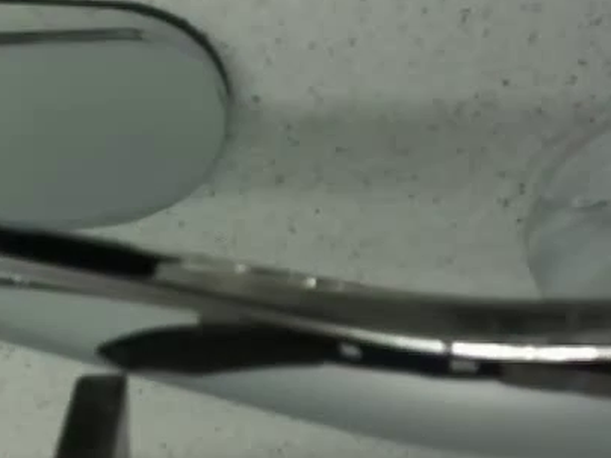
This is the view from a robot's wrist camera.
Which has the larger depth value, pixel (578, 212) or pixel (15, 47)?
pixel (578, 212)
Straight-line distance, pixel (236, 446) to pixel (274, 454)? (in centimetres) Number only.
1.4
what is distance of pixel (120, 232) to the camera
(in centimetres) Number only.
28.4
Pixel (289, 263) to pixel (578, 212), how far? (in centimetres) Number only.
7.9
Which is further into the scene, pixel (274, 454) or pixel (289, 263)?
pixel (274, 454)
